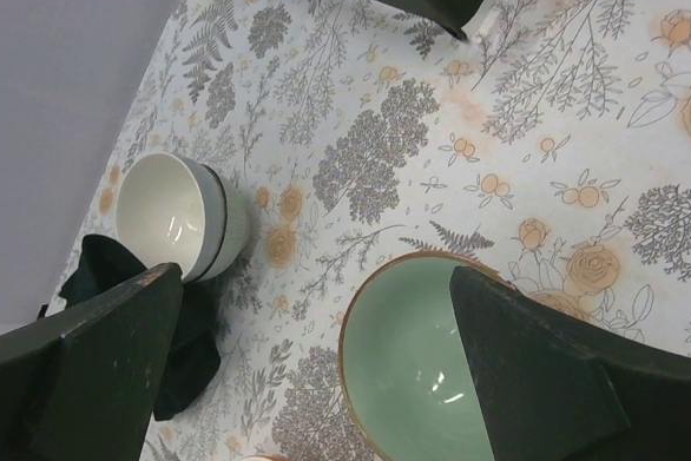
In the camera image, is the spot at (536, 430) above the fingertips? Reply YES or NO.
NO

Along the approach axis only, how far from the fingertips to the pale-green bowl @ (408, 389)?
about 1.6 centimeters

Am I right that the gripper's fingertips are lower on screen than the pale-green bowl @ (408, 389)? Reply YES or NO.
NO

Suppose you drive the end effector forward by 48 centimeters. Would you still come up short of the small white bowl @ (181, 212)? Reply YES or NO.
NO

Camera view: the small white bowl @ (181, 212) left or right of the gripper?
left

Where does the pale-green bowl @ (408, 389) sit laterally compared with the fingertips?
5.4 centimeters to the right

